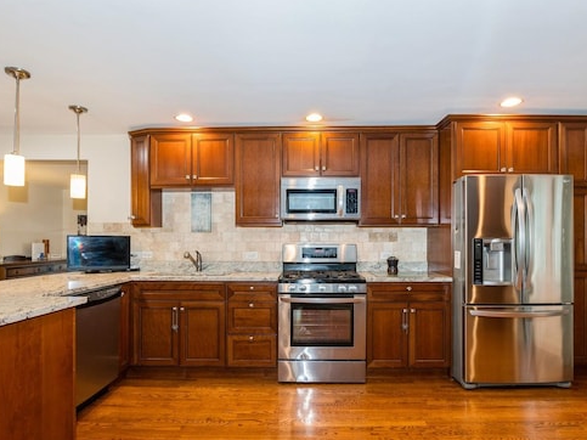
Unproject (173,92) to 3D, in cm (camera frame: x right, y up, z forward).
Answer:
(-91, 96, 287)

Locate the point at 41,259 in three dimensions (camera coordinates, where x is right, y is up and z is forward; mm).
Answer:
(-4183, -664, 6221)

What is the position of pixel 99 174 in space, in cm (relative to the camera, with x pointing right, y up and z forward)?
(-206, 48, 400)

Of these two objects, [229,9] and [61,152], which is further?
[61,152]

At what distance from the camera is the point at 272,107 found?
10.4 ft

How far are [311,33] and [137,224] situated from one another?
260 cm

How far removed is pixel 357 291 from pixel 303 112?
162cm

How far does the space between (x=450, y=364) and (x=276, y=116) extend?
106 inches

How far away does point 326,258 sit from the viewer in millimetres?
3806

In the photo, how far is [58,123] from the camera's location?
3627 millimetres

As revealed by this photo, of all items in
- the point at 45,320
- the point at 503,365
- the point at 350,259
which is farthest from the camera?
the point at 350,259

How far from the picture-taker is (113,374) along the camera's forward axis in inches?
116

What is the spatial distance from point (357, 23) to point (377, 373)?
277cm

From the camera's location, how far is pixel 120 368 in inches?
123

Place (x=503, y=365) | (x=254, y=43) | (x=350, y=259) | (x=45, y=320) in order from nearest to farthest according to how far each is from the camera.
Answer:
(x=45, y=320), (x=254, y=43), (x=503, y=365), (x=350, y=259)

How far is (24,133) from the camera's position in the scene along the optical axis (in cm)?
395

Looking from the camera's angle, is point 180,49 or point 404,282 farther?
point 404,282

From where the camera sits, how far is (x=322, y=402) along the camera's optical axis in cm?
276

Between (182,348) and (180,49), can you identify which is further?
(182,348)

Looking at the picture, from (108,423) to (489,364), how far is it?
2867mm

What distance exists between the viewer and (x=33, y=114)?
336 cm

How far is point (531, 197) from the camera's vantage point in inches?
117

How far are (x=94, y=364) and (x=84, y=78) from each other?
2.02 m
